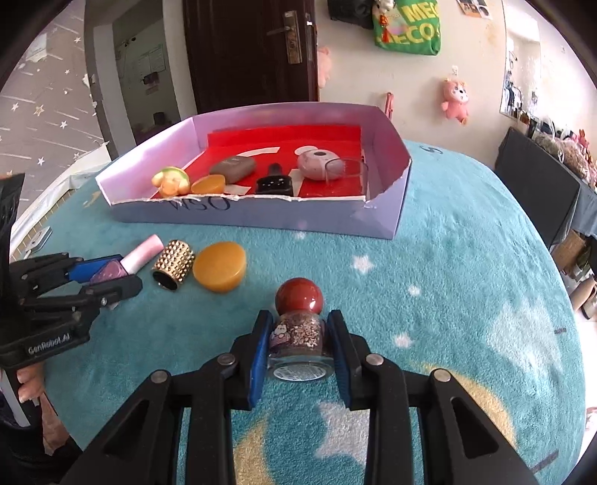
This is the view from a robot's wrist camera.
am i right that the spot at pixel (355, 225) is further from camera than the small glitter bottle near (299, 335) yes
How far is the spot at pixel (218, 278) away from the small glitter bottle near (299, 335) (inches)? approx. 2.6 inches
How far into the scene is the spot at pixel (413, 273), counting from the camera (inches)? approx. 5.7 inches
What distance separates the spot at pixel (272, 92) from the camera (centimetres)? approx. 81.6 centimetres
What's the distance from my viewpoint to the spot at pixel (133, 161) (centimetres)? approx. 22.2 centimetres
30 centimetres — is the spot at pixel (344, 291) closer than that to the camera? yes
